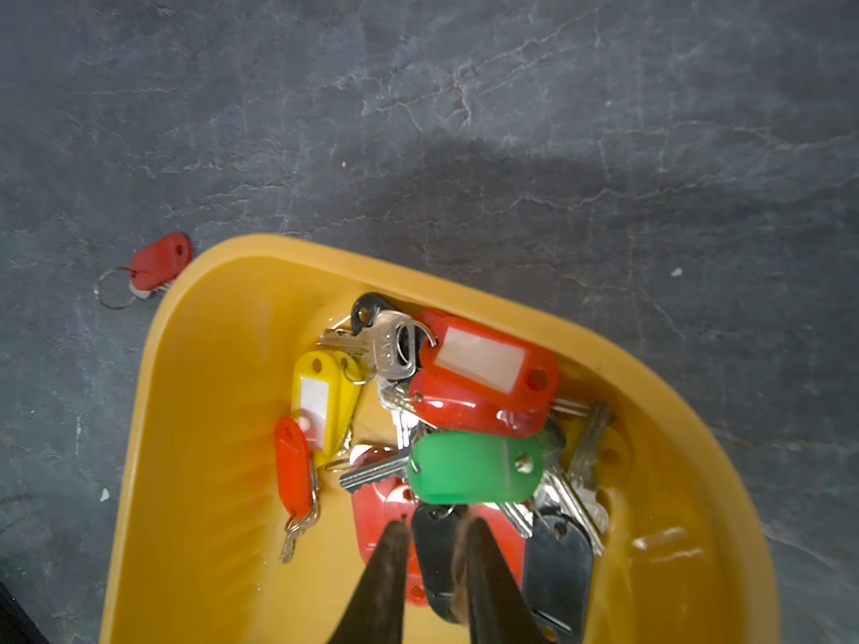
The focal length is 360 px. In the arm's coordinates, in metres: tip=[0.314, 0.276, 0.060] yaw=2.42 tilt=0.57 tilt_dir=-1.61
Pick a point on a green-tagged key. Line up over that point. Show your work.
Green-tagged key: pixel (463, 468)
Going straight down, the gripper lands at: (471, 481)
Offset right in the picture ~ -0.003 m
Offset up in the picture ~ 0.003 m
Picture right, in the arm's axes = (cos(yaw), sin(yaw)) = (cos(2.42), sin(2.42)) = (-0.751, 0.661)
Picture up, in the arm's axes = (-sin(yaw), cos(yaw)) = (-0.661, -0.751)
Move = offset right * picture right + offset up * picture up = -0.003 * (-0.751, 0.661) + 0.003 * (-0.661, -0.751) = (0.000, -0.004) m
Goal = tip + move = (0.314, 0.276) + (0.000, -0.004) = (0.314, 0.272) m
Distance to move = sqrt(0.000**2 + (-0.004)**2) = 0.004 m
Lined up before the move (within 0.02 m)? 0.004 < 0.02, so yes
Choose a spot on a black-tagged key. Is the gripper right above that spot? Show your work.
Black-tagged key: pixel (560, 558)
Going straight down, the gripper lands at: (471, 481)
Offset right in the picture ~ 0.028 m
Offset up in the picture ~ -0.024 m
Picture right, in the arm's axes = (cos(yaw), sin(yaw)) = (cos(2.42), sin(2.42)) = (-0.751, 0.661)
Picture up, in the arm's axes = (-sin(yaw), cos(yaw)) = (-0.661, -0.751)
Move = offset right * picture right + offset up * picture up = 0.028 * (-0.751, 0.661) + (-0.024) * (-0.661, -0.751) = (-0.005, 0.037) m
Goal = tip + move = (0.314, 0.276) + (-0.005, 0.037) = (0.309, 0.313) m
Distance to move = sqrt((-0.005)**2 + 0.037**2) = 0.037 m
Lined up (within 0.02 m)? 0.037 >= 0.02, so no
